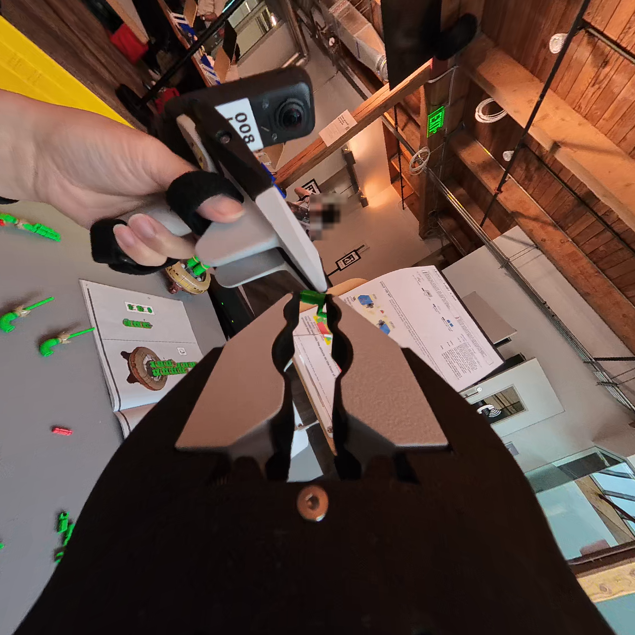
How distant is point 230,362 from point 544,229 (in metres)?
4.74

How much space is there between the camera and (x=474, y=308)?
4179mm

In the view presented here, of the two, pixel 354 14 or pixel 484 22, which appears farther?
pixel 354 14

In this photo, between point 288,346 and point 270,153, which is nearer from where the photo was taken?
point 288,346

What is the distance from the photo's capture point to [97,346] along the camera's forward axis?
0.34 meters

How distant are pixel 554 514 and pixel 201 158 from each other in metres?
4.81

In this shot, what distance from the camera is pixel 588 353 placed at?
11.188 feet

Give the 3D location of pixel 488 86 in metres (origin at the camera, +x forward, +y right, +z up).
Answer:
(2.855, 1.831, 2.476)

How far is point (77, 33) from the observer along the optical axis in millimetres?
2463

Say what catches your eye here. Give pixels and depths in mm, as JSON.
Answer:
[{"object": "grey mat", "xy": [41, 395], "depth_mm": 269}, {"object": "open instruction booklet", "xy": [144, 343], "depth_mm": 407}]

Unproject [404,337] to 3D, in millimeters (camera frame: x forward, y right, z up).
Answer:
(548, 179, -41)

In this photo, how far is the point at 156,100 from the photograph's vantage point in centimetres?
302.3

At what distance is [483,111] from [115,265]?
14.123 feet

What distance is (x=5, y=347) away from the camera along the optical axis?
26.5 centimetres

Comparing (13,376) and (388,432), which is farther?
(13,376)

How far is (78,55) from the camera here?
226.8 centimetres

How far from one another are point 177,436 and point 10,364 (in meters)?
0.33

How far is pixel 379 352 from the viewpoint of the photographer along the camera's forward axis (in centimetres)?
9.3
